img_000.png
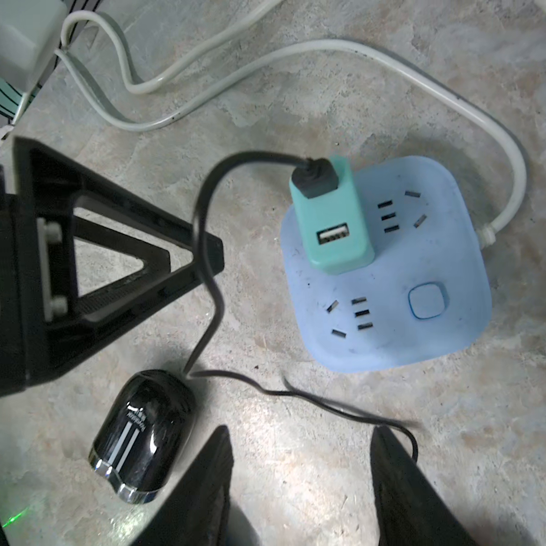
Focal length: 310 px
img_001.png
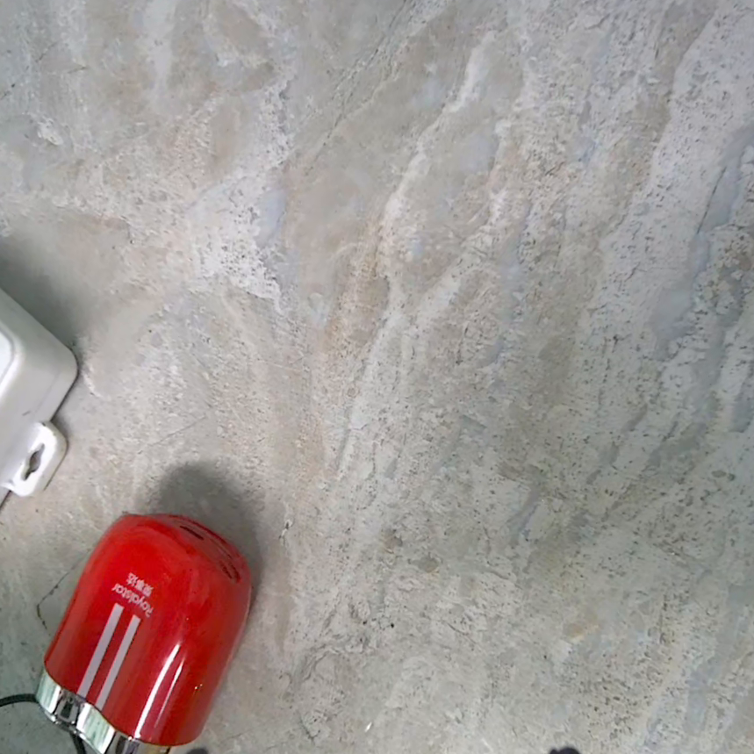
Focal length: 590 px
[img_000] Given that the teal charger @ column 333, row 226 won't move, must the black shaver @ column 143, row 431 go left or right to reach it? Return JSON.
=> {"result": "right"}
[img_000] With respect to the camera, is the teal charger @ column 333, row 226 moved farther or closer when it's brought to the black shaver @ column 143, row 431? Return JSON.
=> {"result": "farther"}
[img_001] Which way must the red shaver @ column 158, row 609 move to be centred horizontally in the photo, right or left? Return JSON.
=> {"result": "right"}
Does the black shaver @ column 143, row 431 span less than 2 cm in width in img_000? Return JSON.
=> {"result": false}
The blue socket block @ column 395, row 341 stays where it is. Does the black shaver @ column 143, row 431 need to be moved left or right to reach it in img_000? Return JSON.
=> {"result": "right"}
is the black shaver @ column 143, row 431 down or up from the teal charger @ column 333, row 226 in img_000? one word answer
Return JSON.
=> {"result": "down"}
